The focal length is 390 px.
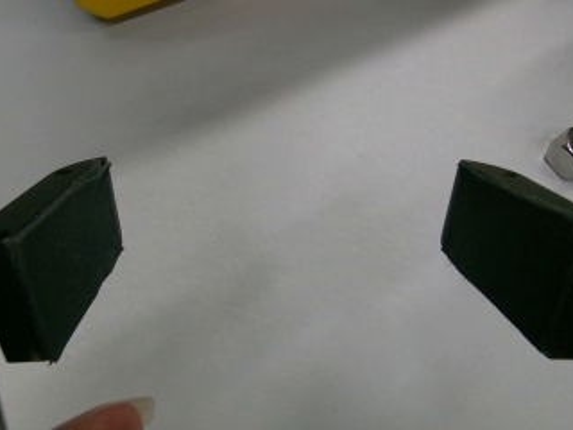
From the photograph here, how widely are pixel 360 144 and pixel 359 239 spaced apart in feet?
0.153

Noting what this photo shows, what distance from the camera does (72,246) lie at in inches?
2.97

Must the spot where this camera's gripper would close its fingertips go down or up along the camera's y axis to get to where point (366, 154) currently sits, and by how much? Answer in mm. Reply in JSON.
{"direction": "up", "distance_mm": 22}

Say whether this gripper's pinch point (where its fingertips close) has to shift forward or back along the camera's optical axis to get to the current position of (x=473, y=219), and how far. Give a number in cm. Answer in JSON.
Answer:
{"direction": "back", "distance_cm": 1.8}

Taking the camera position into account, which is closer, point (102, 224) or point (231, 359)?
point (102, 224)

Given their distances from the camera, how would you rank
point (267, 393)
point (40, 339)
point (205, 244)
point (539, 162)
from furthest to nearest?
point (539, 162)
point (205, 244)
point (267, 393)
point (40, 339)

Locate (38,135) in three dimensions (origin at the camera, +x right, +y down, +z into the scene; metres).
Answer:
(-0.112, -0.036, 0.167)

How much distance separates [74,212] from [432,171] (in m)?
0.148

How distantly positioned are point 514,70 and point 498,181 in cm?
15.7

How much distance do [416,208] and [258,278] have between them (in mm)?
73

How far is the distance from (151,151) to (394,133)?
0.111 meters

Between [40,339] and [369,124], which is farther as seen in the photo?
[369,124]

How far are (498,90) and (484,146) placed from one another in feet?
0.121

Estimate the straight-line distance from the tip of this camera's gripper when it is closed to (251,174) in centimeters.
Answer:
6.2

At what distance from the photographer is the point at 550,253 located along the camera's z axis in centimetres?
7.2

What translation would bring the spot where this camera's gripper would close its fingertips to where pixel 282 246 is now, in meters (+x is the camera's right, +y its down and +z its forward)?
(0.001, 0.017, 0.047)

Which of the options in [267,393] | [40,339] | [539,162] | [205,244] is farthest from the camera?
[539,162]

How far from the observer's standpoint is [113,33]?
0.645 feet

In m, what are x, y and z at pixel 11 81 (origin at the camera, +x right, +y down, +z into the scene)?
(-0.133, -0.065, 0.178)

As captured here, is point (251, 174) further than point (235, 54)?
No

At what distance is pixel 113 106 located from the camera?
0.177 meters

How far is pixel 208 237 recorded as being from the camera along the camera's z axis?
0.503ft

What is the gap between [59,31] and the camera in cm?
19.5

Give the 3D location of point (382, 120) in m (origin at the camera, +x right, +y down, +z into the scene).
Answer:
(0.044, -0.044, 0.186)

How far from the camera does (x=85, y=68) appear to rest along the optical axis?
185 millimetres

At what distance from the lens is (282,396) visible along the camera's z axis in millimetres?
132

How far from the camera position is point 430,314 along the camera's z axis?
149 mm
